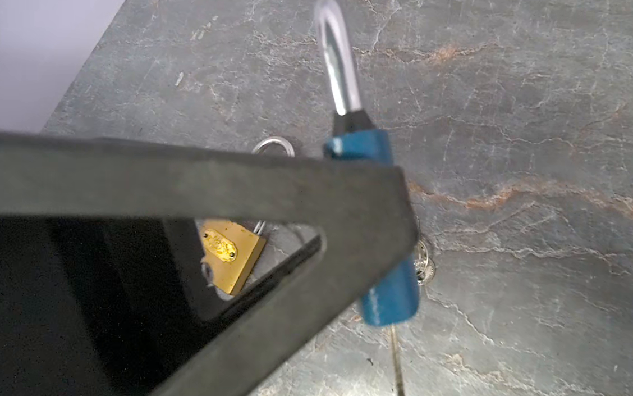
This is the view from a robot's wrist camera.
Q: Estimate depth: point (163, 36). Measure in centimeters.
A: 46.1cm
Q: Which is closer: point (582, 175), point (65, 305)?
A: Point (65, 305)
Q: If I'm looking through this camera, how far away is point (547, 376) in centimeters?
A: 17.9cm
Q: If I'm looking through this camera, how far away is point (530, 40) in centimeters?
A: 23.6cm
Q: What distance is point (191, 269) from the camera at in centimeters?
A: 11.8cm
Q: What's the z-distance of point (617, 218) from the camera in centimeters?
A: 18.0cm
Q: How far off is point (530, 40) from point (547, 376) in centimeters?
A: 20.2cm
